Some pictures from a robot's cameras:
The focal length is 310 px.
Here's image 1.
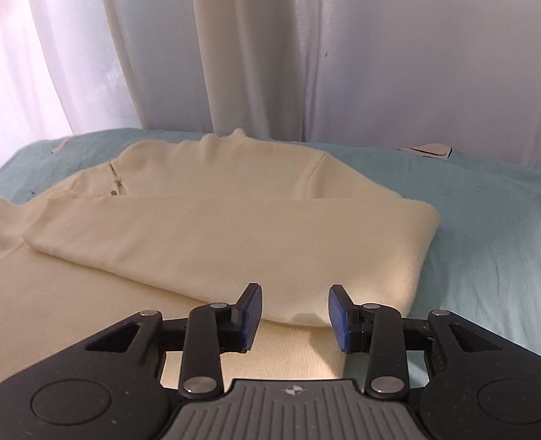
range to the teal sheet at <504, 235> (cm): 21
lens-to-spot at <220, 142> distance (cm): 37
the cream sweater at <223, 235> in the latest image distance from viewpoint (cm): 25
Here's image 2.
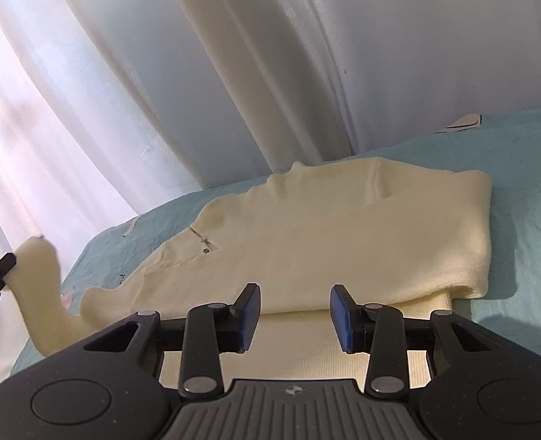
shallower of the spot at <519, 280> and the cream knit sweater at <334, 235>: spot at <519, 280>
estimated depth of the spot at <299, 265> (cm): 29
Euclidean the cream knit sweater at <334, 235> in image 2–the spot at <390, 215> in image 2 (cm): 6
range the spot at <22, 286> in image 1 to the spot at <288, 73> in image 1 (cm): 40
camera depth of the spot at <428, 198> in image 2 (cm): 26
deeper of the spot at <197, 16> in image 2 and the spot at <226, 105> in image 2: spot at <226, 105> in image 2
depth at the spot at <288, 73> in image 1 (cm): 39
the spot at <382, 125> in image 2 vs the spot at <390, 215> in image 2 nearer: spot at <390, 215> in image 2
